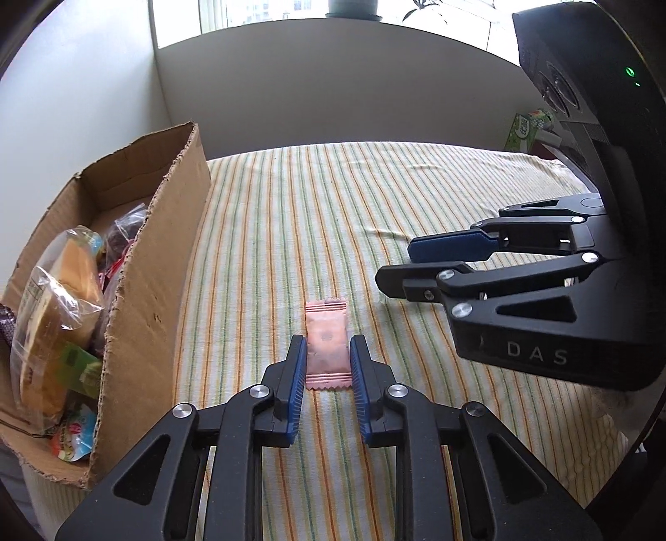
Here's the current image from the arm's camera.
The z-distance from the camera to the pink sachet located at (326, 348) is 4.8 inches.
Depth comparison of the cardboard box located at (167, 258) and the surface at (331, 231): the farther is the surface at (331, 231).
The striped counter located at (416, 200) has a depth from the camera of 7.9 inches.
In this image, the depth of the surface at (301, 302) is roughly 5.6 inches.
